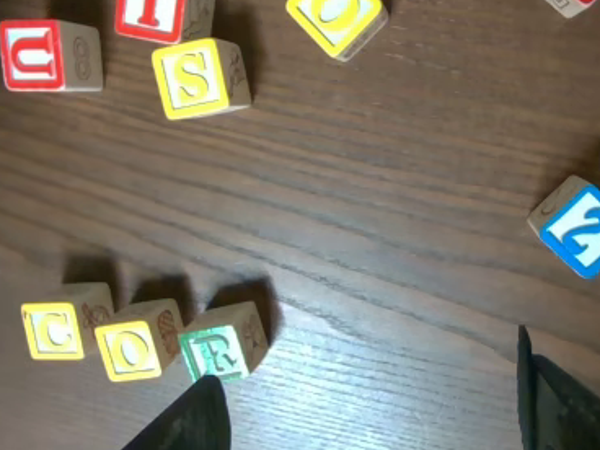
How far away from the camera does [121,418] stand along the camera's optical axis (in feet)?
1.048

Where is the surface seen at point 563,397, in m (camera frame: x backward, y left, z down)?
(-0.073, -0.038, 0.025)

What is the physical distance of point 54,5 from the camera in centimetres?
27.2

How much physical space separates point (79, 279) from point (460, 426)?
0.219 meters

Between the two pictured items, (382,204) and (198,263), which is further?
(198,263)

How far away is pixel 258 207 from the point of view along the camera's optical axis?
26.8 cm

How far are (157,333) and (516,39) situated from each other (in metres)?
0.217

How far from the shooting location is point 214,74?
0.750 ft

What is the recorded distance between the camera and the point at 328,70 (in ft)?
0.800

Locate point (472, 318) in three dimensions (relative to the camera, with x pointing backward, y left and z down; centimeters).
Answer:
(-25.3, -8.5, 4.6)

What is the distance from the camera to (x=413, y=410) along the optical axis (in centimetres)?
27.2

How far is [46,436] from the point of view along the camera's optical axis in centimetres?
33.6

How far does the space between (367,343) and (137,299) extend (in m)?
0.127

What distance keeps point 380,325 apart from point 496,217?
79mm

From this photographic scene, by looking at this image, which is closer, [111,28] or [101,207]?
[111,28]

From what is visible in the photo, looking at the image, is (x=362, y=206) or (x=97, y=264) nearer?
(x=362, y=206)

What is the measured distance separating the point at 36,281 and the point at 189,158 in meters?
0.119

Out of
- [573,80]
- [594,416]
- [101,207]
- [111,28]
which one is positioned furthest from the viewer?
[101,207]

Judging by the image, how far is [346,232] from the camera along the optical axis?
260 millimetres

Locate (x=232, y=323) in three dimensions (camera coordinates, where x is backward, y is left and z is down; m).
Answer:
(-0.255, 0.031, 0.046)

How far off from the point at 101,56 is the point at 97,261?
0.108 m

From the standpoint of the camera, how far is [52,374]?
0.324m

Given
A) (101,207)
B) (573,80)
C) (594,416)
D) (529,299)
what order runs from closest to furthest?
1. (594,416)
2. (573,80)
3. (529,299)
4. (101,207)
